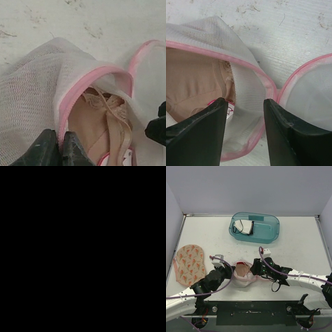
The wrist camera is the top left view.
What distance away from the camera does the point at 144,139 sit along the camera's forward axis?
0.24m

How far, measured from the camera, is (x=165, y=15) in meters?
0.44

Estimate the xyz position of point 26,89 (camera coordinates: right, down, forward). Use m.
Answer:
(-0.033, 0.004, 0.179)

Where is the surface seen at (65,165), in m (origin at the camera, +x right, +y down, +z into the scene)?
(-0.006, 0.027, 0.100)

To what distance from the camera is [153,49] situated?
390mm

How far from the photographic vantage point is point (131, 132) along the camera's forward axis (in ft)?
0.77

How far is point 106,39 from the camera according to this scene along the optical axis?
36.6 cm

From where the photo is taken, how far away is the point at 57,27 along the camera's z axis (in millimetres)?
337

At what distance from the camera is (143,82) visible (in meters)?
0.36

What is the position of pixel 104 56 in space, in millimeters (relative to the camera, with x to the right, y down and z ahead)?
(24, -29, 354)

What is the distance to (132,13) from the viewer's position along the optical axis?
0.41 meters

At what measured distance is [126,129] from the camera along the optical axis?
0.23 m
